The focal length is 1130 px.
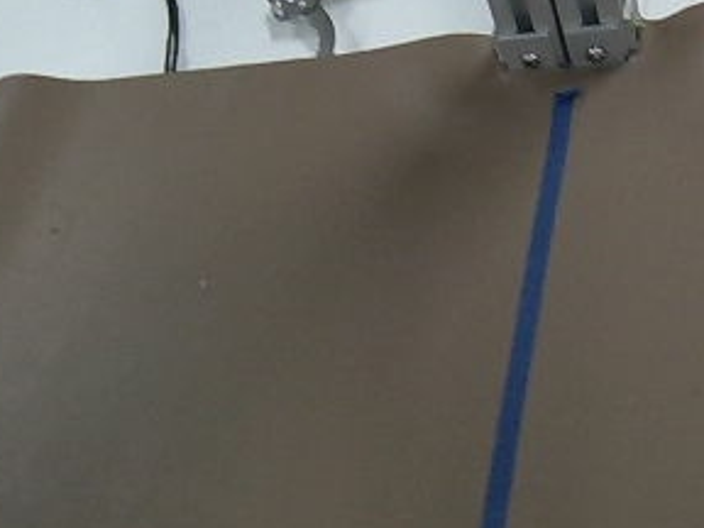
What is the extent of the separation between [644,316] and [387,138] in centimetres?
17.9

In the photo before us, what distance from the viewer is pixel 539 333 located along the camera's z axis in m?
0.480

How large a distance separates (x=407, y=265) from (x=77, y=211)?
208mm

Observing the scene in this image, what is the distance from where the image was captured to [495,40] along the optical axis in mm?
564

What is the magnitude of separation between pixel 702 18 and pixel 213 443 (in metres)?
0.312

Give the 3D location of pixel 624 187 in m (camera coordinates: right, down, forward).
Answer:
(0.124, -0.035, 0.509)

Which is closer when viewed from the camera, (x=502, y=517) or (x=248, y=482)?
(x=502, y=517)

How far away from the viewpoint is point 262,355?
52.7cm

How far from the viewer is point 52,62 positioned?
0.916 meters

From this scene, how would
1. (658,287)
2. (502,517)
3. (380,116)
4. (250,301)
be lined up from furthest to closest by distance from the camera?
(380,116) → (250,301) → (658,287) → (502,517)

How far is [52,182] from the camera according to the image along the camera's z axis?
657 mm

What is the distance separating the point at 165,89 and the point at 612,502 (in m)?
0.376

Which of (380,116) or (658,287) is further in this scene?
(380,116)

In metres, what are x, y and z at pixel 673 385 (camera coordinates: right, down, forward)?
(0.129, 0.048, 0.443)

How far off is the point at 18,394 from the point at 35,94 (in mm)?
221

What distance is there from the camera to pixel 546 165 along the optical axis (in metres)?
0.533

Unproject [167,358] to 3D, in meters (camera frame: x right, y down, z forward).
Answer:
(-0.088, 0.045, 0.547)

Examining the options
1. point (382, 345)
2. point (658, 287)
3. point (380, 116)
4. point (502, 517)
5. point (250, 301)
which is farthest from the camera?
point (380, 116)

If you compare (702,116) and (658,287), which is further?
(702,116)

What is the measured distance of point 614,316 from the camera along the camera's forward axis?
471mm

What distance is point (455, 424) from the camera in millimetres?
468

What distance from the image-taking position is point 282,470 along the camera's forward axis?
48.6cm

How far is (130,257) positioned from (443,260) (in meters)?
0.174
